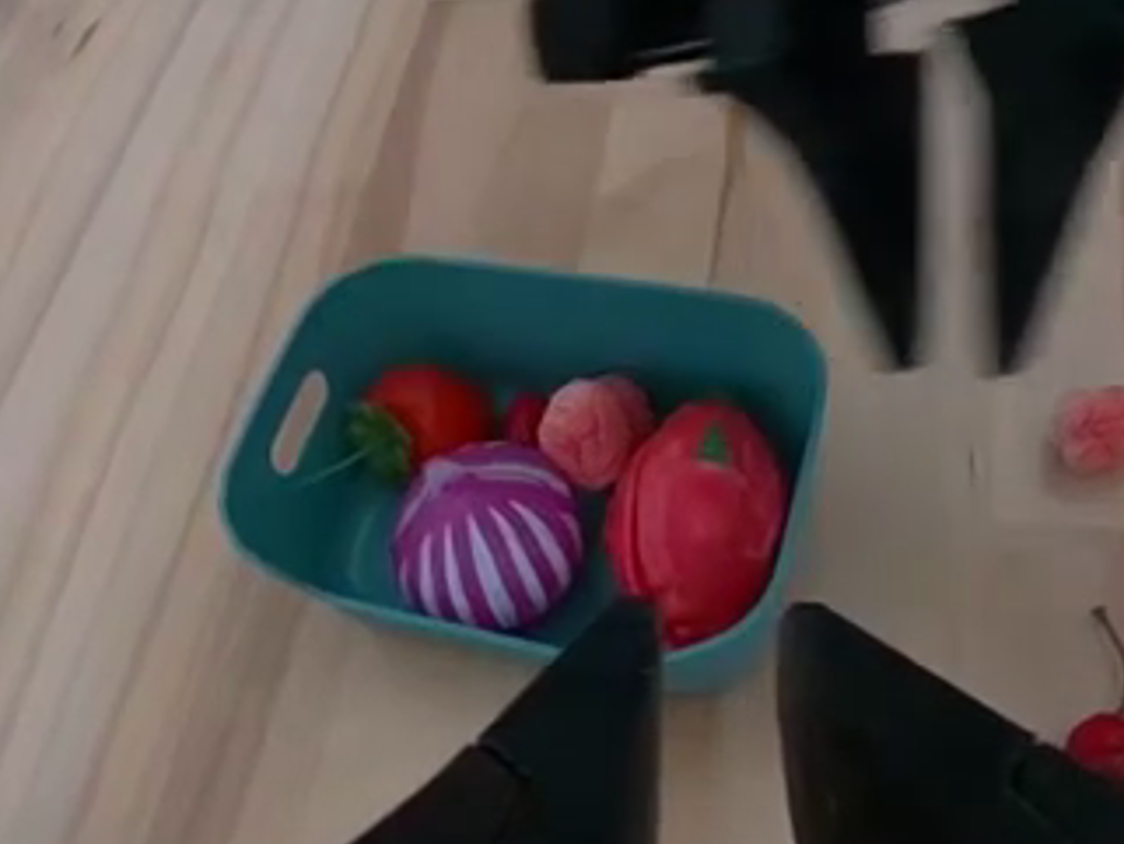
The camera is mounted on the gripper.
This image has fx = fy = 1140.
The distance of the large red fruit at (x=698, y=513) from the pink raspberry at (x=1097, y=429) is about 12.4 cm.
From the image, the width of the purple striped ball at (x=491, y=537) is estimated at 5.2 cm.
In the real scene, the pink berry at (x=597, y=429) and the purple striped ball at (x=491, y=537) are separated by 4.6 cm, point to point.
